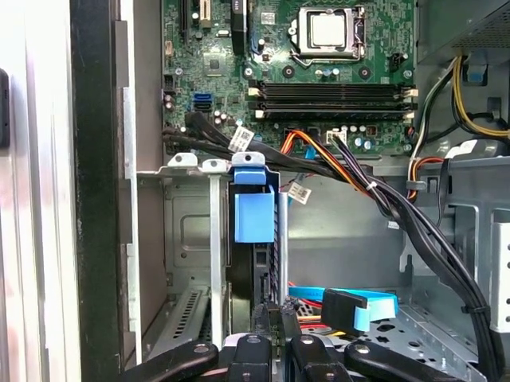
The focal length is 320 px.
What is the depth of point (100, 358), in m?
0.149
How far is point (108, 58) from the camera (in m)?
0.143
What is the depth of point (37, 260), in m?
0.318
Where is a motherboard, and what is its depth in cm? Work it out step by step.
Pixel: (323, 68)
Endpoints: (164, 77), (413, 77)
Apparent size = 413 − 164 = 249 px
Actual size ≈ 24.1 cm
Depth = focal length × actual size ÷ apparent size = 320 × 24.1 ÷ 249 = 31.0 cm
